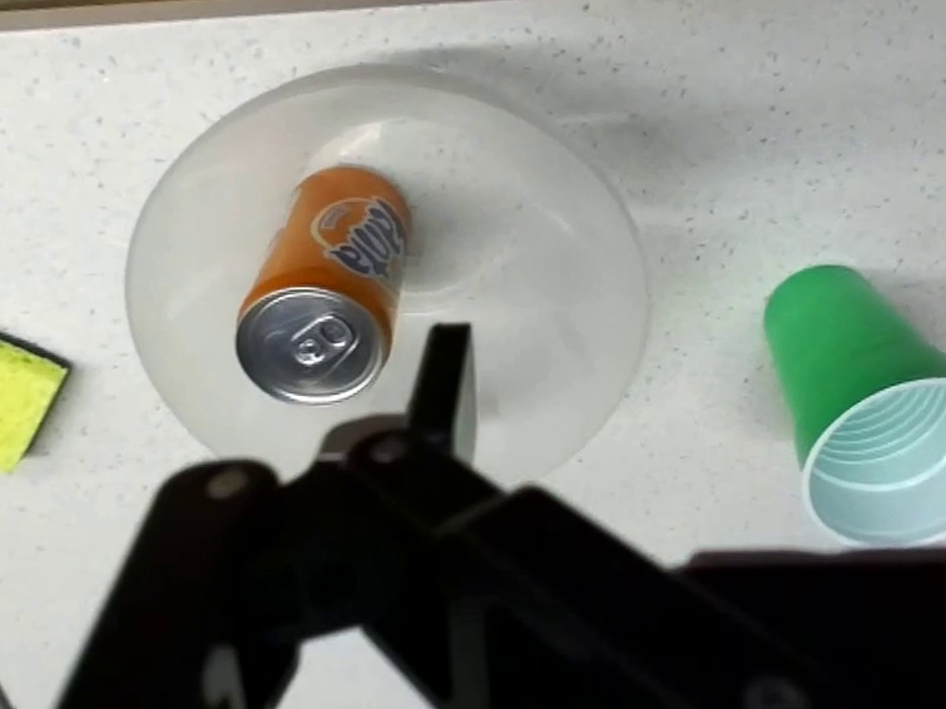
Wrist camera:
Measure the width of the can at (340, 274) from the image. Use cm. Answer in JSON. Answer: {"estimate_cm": 5.2}
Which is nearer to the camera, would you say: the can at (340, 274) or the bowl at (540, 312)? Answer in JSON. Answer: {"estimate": "can"}
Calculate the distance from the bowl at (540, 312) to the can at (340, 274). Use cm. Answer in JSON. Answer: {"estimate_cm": 14.5}
